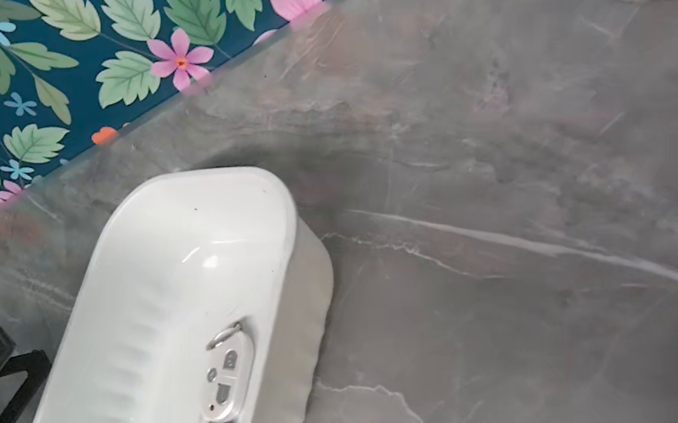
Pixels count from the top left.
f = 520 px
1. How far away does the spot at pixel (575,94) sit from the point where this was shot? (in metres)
about 0.289 metres
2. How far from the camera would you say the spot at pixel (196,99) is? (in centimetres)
about 45.6 centimetres
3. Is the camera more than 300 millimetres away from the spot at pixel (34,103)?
yes
